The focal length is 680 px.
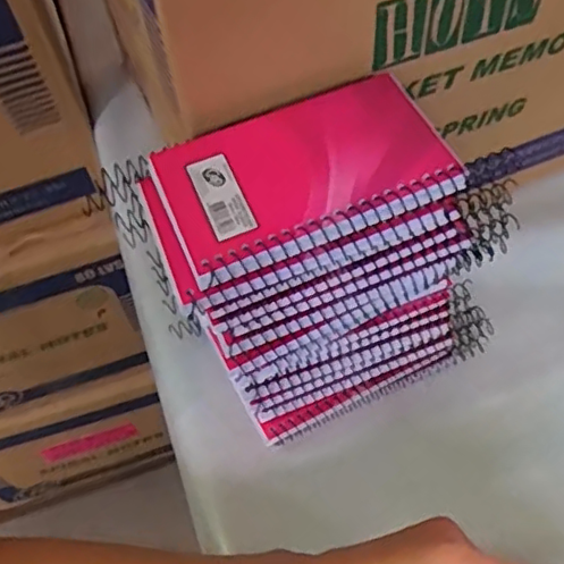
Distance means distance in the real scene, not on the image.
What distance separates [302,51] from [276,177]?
0.07m

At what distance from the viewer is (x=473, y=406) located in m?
0.43

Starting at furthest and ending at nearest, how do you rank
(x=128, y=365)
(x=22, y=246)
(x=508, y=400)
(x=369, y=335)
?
(x=128, y=365) > (x=22, y=246) > (x=508, y=400) > (x=369, y=335)

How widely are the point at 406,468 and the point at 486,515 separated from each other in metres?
0.05

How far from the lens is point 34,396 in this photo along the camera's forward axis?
88.1 centimetres

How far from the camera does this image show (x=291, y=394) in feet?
1.31

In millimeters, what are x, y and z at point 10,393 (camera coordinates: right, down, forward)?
(-337, 139, 855)

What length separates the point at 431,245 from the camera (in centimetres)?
34.0

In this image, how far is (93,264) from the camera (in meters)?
0.69

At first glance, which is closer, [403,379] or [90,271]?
[403,379]

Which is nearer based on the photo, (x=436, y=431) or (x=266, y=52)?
(x=266, y=52)

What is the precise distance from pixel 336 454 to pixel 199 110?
0.21m

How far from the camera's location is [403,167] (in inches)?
12.56

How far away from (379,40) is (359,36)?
11 mm

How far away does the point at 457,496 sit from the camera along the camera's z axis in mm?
402

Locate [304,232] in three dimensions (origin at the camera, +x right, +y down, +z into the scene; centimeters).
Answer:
(1.0, -2.2, 30.6)

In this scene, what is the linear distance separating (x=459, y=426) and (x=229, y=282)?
0.20 m

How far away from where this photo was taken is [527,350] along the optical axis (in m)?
0.44

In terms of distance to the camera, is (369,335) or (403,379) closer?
(369,335)

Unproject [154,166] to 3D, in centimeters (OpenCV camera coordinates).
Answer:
(-6.2, -5.6, 34.0)

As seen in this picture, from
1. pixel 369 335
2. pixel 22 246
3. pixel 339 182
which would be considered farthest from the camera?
pixel 22 246

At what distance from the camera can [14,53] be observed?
0.51 metres

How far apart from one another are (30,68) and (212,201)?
28.6 cm
